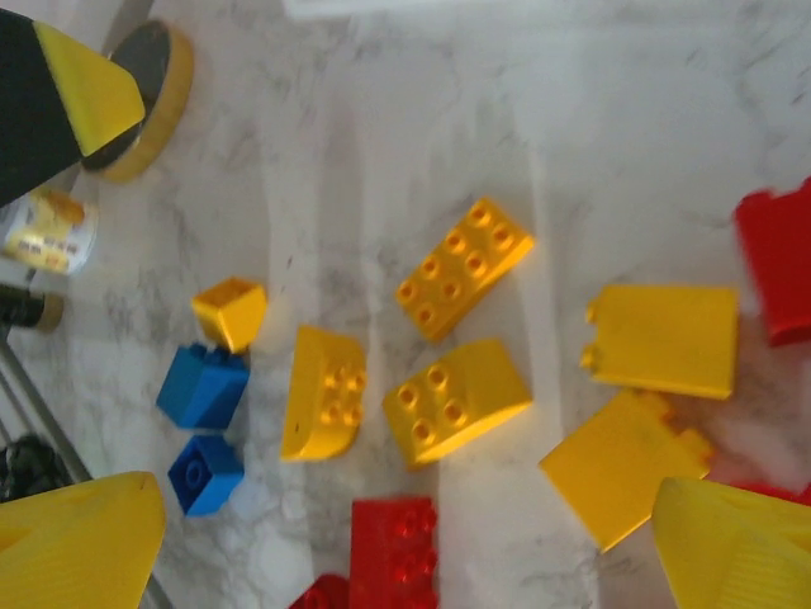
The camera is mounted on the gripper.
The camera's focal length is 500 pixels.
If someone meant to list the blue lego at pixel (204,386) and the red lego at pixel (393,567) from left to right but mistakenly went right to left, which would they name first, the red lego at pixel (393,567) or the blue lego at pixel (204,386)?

The red lego.

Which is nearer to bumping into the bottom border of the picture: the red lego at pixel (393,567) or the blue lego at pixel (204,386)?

The red lego.

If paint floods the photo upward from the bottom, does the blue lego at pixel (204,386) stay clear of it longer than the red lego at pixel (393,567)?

Yes.

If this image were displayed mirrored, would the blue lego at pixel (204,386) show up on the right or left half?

Right.

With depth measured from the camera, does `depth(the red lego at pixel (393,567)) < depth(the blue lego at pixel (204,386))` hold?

Yes.

